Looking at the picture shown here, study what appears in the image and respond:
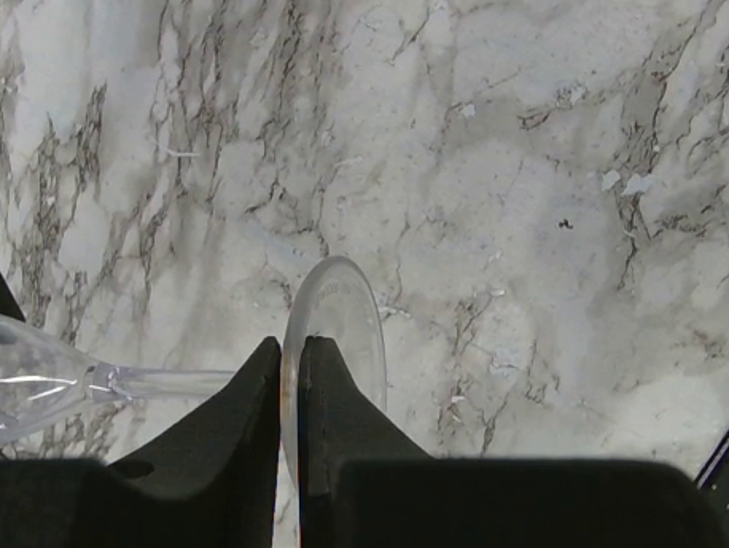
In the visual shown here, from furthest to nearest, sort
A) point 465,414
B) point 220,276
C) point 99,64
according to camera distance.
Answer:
point 99,64 > point 220,276 > point 465,414

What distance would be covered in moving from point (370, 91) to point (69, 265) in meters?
0.241

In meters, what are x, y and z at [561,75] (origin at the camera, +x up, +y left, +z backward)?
(0.083, -0.082, -0.265)

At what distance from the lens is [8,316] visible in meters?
0.229

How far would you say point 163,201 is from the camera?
36.6 cm

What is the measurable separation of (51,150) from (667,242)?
369 millimetres

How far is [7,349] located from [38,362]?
0.014 meters

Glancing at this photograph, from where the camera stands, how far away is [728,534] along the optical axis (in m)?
0.255

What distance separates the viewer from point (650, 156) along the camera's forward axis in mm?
255

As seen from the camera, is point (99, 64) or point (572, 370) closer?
point (572, 370)

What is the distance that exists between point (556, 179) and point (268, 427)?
0.666ft

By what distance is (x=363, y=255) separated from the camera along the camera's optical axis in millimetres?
313

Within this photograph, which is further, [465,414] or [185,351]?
[185,351]

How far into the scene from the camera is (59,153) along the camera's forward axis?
1.313 ft

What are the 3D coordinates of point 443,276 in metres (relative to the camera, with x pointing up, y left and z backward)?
(-0.001, -0.037, -0.296)

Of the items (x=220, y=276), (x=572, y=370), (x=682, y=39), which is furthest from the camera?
(x=220, y=276)

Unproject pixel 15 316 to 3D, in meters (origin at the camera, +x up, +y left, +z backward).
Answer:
(-0.016, 0.135, -0.231)

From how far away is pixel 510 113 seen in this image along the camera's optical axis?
0.276 m

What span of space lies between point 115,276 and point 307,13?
0.660 feet

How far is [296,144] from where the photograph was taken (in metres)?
0.323

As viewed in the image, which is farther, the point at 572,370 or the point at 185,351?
the point at 185,351

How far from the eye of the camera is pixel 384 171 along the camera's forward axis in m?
0.303

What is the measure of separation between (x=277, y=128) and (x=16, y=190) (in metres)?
0.223
